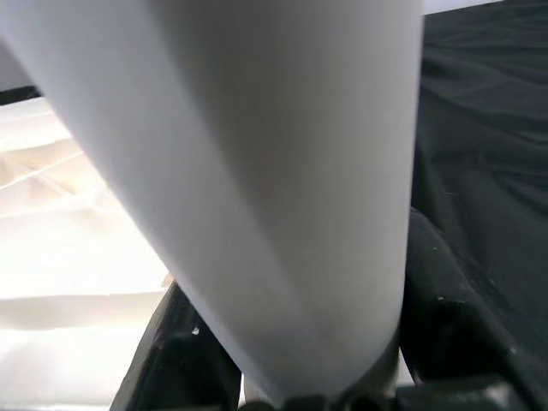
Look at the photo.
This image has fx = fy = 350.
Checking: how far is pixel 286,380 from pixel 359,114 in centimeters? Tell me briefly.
Approximately 4.6 cm.
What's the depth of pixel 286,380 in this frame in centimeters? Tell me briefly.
Its depth is about 6.1 cm.
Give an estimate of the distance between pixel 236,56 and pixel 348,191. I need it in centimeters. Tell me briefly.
approx 2.6 cm
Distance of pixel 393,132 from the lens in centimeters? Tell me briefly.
The camera is 5.4 cm from pixel 393,132.
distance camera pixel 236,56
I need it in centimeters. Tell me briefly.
Its depth is about 4.1 cm.
